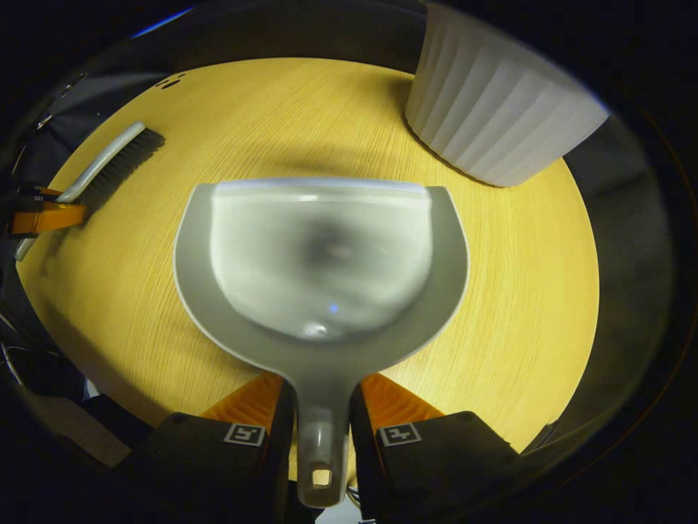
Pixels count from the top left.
measured depth of the grey dustpan seen at (320, 269):
0.170 meters
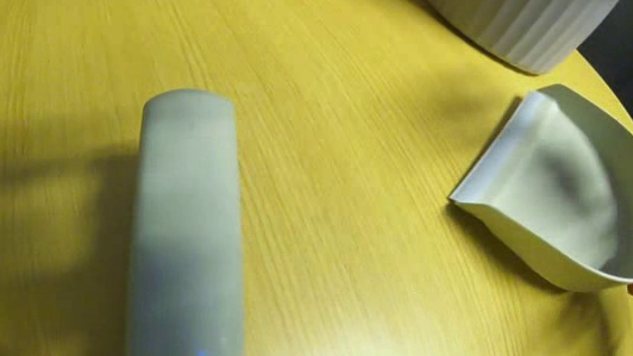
measured depth of the point at (64, 19):
0.261 meters
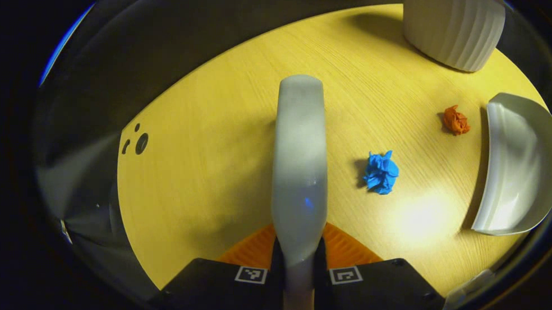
measured depth of the crumpled blue paper seen at (381, 172):
0.143 meters
